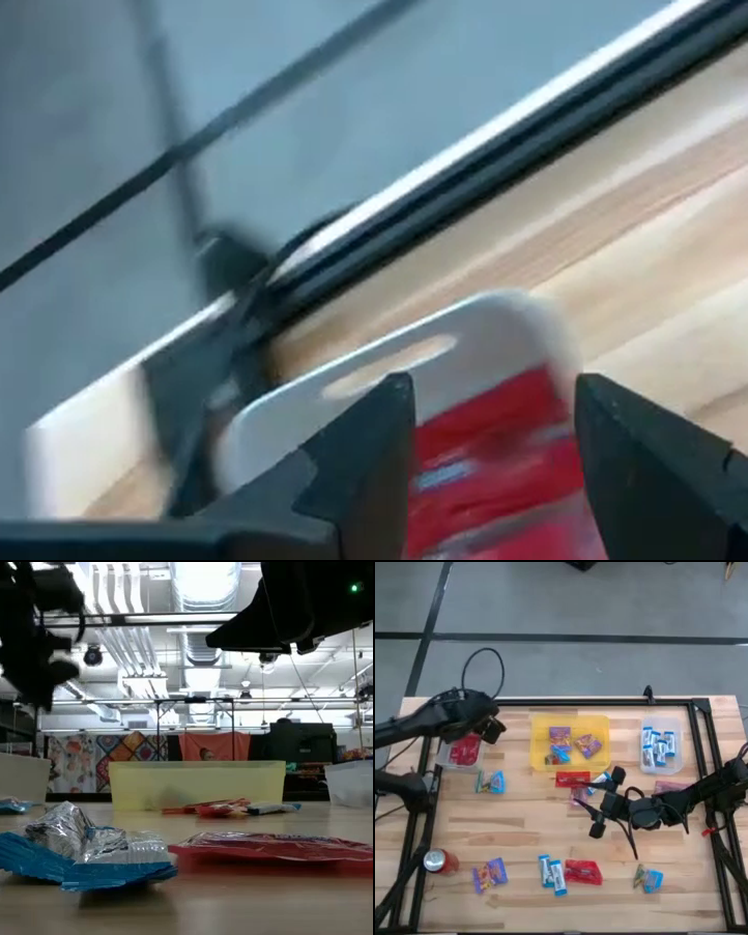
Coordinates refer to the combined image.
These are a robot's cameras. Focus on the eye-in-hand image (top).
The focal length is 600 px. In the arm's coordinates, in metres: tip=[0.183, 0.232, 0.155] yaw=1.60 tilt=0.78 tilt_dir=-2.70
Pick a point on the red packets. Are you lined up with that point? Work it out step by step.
Red packets: pixel (496, 482)
Spot straight below the gripper: (607, 462)
Error right in the picture ≈ -0.047 m
Error up in the picture ≈ -0.007 m
Picture right, in the arm's axes = (cos(yaw), sin(yaw)) = (cos(1.60), sin(1.60)) = (-0.029, 1.000)
Picture up, in the arm's axes = (-sin(yaw), cos(yaw)) = (-1.000, -0.029)
Move = error right × picture right + error up × picture up = -0.047 × (-0.029, 1.000) + (-0.007) × (-1.000, -0.029) = (0.008, -0.047) m
Target = tip + move = (0.183, 0.232) + (0.008, -0.047) = (0.191, 0.185) m
Distance to move = √(0.008² + (-0.047)²) = 0.048 m
Lined up (within 0.02 m)? 0.048 ≥ 0.02, so no
